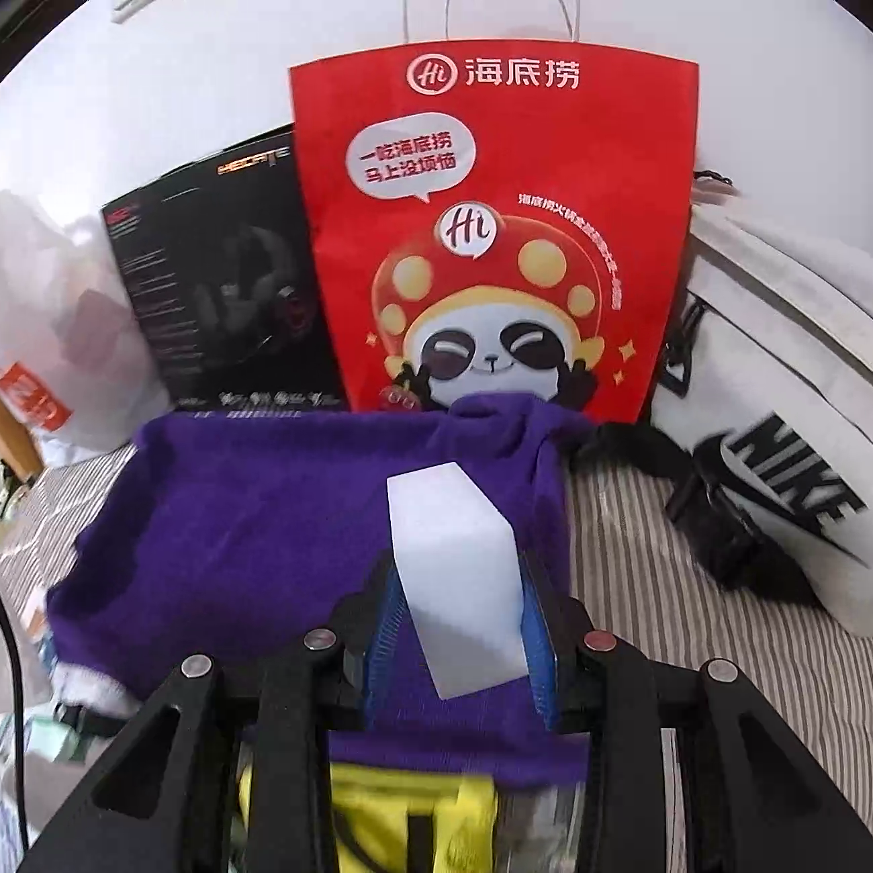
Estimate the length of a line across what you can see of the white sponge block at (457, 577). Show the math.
Real size ~ 3.0 cm
Endpoints: (404, 591), (518, 563)
Size in pixels = sqrt((518 - 404)**2 + (591 - 563)**2) = 117 px
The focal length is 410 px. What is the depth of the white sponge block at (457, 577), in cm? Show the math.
Distance from the camera = focal length * real size / size in pixels = 410 * 3.0 / 117 = 10.5 cm
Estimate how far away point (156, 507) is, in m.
0.271
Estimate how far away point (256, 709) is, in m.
0.061
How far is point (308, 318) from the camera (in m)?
0.279
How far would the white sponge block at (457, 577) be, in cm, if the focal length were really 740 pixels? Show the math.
Distance from the camera = focal length * real size / size in pixels = 740 * 3.0 / 117 = 19.0 cm
